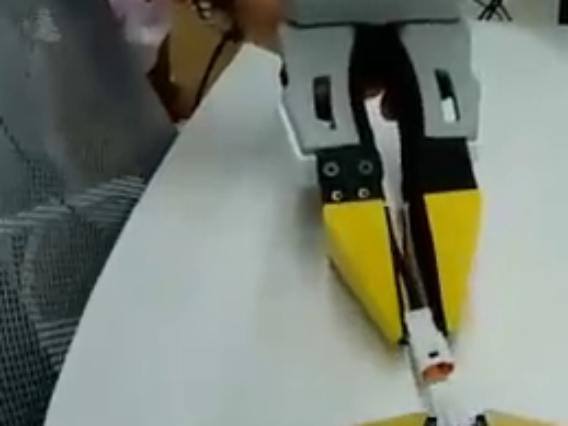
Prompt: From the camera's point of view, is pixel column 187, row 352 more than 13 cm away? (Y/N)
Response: Y

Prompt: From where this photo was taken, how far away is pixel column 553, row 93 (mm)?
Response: 315

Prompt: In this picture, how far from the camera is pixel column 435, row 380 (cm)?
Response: 13.0

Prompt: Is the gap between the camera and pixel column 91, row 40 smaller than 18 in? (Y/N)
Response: Y

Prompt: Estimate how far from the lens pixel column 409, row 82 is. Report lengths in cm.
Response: 17.3

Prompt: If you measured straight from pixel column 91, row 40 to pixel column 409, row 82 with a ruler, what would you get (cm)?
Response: 23.5

